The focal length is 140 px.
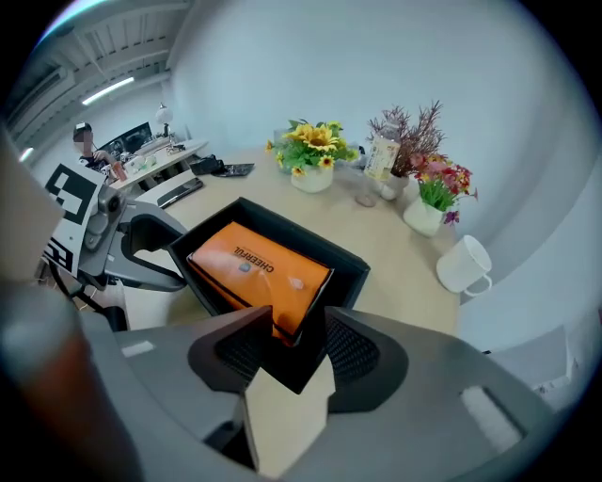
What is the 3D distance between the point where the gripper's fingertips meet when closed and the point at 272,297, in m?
0.02

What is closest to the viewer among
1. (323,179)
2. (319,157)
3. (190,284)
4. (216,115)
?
(190,284)

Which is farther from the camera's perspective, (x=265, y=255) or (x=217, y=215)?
(x=217, y=215)

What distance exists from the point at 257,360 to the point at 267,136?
1.35 m

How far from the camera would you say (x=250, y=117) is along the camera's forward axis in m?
1.00

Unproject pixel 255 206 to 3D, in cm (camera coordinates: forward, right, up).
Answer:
(19.1, -6.3, 4.3)

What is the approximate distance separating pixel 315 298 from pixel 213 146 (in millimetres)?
2547

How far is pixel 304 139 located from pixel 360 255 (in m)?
0.28

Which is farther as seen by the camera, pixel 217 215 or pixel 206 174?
pixel 206 174

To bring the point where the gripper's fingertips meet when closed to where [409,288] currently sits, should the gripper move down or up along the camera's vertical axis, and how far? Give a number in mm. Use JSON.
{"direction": "down", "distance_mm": 39}

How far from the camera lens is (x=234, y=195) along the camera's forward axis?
14.69 inches

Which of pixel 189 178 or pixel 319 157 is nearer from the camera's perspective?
pixel 319 157

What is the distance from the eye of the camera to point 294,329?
106mm

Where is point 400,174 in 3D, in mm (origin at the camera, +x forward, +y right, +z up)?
(334, 283, 178)

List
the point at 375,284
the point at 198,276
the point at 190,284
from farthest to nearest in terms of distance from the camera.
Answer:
the point at 375,284
the point at 198,276
the point at 190,284

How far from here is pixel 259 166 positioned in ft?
1.67

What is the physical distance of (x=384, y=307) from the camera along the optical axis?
0.19 metres

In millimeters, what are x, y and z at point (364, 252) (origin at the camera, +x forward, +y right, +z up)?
(261, 125, -30)

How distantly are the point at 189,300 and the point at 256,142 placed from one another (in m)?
1.40

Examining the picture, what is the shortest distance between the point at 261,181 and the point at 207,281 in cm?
37.3

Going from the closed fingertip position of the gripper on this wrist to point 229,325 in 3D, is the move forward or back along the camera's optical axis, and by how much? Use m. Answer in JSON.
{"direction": "back", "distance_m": 0.050}

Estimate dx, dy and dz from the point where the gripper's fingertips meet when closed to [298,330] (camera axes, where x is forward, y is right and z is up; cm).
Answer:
(-0.1, 0.6, -2.5)

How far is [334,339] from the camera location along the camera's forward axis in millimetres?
81

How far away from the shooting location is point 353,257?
0.14m

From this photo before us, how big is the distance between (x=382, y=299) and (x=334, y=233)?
0.505 feet

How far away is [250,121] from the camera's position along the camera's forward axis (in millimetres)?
1037

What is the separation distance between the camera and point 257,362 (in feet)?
0.24
